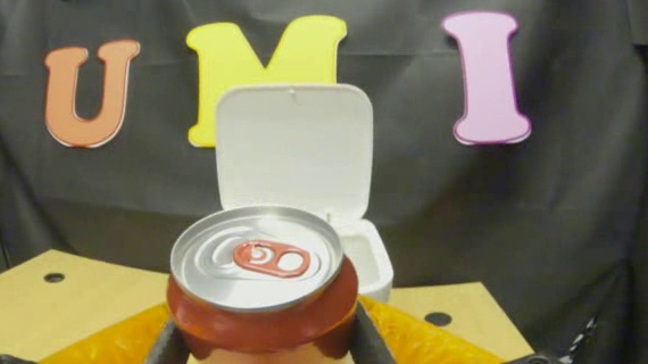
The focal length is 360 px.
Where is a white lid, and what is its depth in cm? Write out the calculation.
Pixel: (292, 127)
Edges: (216, 154), (371, 154)
Apparent span = 371 - 216 = 155 px
Actual span ≈ 19.0 cm
Distance = focal length · actual span / apparent span = 360 · 19.0 / 155 = 44.1 cm
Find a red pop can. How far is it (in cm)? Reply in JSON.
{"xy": [262, 273], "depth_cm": 10.7}
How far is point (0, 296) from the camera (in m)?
0.597
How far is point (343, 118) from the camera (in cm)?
42.3
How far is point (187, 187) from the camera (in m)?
0.800
